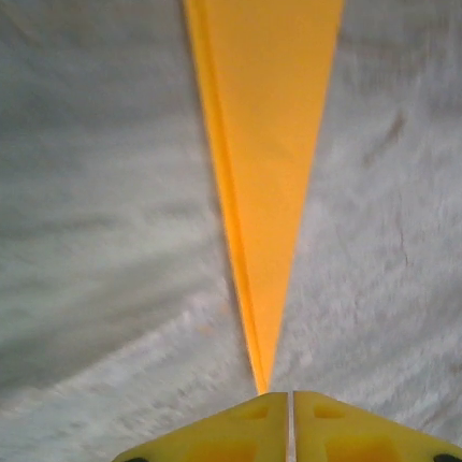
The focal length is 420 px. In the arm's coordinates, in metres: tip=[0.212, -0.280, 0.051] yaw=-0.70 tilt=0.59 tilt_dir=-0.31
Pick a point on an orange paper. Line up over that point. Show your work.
Orange paper: pixel (263, 49)
Spot straight below the gripper: (219, 347)
Offset right in the picture ~ 0.015 m
Offset up in the picture ~ 0.083 m
Picture right, in the arm's axes = (cos(yaw), sin(yaw)) = (cos(-0.70), sin(-0.70)) = (0.765, -0.644)
Picture up, in the arm's axes = (-sin(yaw), cos(yaw)) = (0.644, 0.765)
Move = offset right * picture right + offset up * picture up = 0.015 * (0.765, -0.644) + 0.083 * (0.644, 0.765) = (0.065, 0.054) m
Goal = tip + move = (0.212, -0.280) + (0.065, 0.054) = (0.277, -0.226) m
Distance to move = sqrt(0.065**2 + 0.054**2) = 0.085 m
Lined up already (within 0.02 m)? 0.085 >= 0.02, so no
